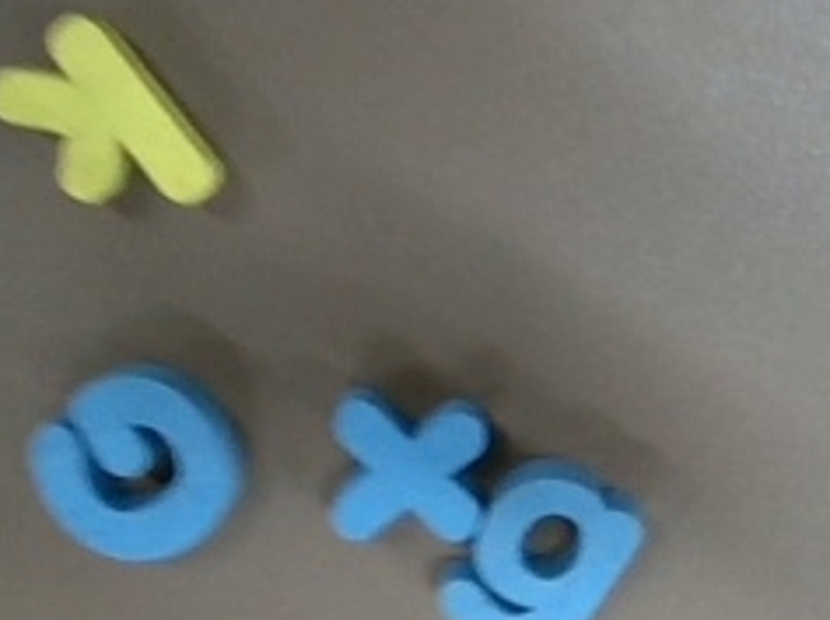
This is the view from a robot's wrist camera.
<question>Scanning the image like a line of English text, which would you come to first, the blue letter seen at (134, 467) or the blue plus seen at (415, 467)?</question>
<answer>the blue letter</answer>
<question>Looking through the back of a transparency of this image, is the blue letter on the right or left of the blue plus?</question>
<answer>right</answer>
